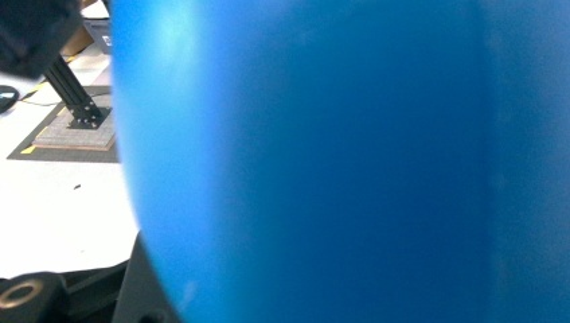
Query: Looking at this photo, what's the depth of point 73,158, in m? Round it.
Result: 1.38 m
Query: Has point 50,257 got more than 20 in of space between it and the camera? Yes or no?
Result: Yes
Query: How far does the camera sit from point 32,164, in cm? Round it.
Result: 137 cm
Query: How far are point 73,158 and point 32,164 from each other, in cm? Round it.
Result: 18 cm
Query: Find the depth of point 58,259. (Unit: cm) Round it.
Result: 104 cm
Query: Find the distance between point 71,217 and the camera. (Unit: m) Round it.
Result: 1.16 m
